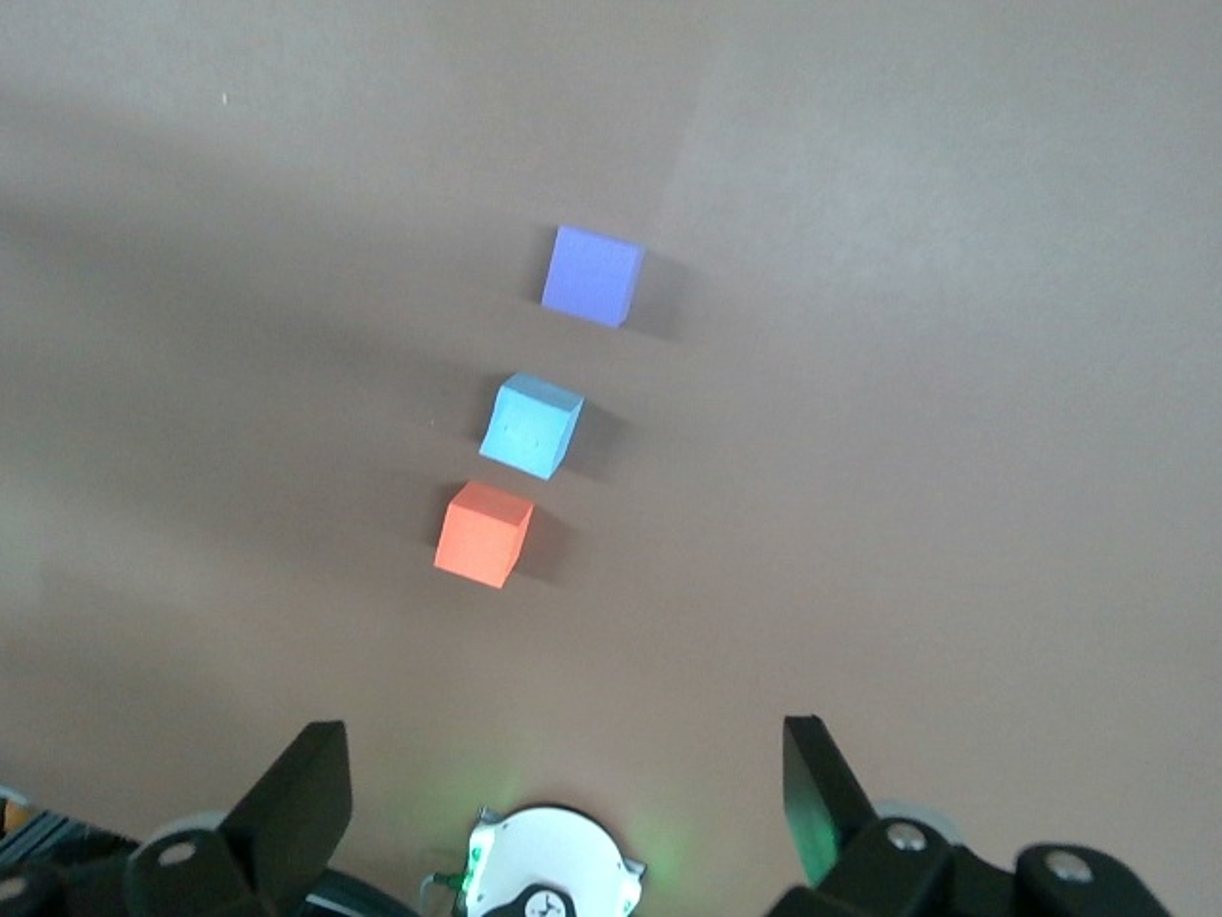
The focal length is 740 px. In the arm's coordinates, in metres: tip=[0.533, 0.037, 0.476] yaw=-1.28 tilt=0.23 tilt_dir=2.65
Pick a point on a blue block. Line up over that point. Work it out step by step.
Blue block: at (533, 423)
Where the gripper would land: (688, 377)
Gap right in the picture ≈ -0.118 m
Gap up in the picture ≈ -0.028 m
Picture right, in the arm's axes = (cos(yaw), sin(yaw)) = (cos(-1.28), sin(-1.28)) = (0.287, -0.958)
Picture up, in the arm's axes = (-sin(yaw), cos(yaw)) = (0.958, 0.287)
Move = gap right * picture right + gap up * picture up = -0.118 * (0.287, -0.958) + (-0.028) * (0.958, 0.287) = (-0.061, 0.105) m
Target = tip + move = (0.533, 0.037) + (-0.061, 0.105) = (0.472, 0.142) m
Distance to move = sqrt((-0.061)^2 + 0.105^2) = 0.121 m
Lined up to begin with (within 0.02 m)? 0.121 >= 0.02, so no
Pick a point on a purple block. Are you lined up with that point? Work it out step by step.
Purple block: at (590, 277)
Where the gripper would land: (688, 377)
Gap right in the picture ≈ -0.069 m
Gap up in the picture ≈ 0.083 m
Picture right, in the arm's axes = (cos(yaw), sin(yaw)) = (cos(-1.28), sin(-1.28)) = (0.287, -0.958)
Picture up, in the arm's axes = (-sin(yaw), cos(yaw)) = (0.958, 0.287)
Move = gap right * picture right + gap up * picture up = -0.069 * (0.287, -0.958) + 0.083 * (0.958, 0.287) = (0.060, 0.090) m
Target = tip + move = (0.533, 0.037) + (0.060, 0.090) = (0.593, 0.127) m
Distance to move = sqrt(0.060^2 + 0.090^2) = 0.108 m
Lined up (within 0.02 m)? 0.108 >= 0.02, so no
